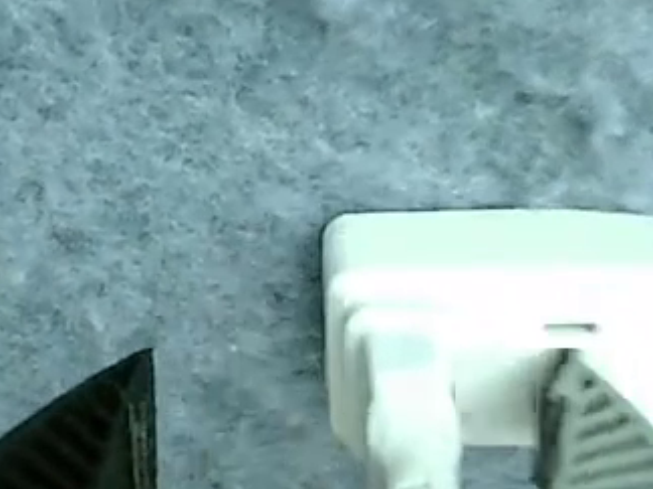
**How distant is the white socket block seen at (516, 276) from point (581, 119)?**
2.6 cm.

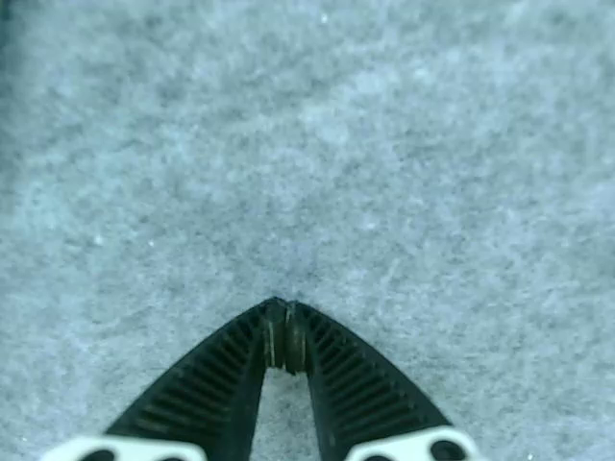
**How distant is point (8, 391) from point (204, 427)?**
12.1 cm.

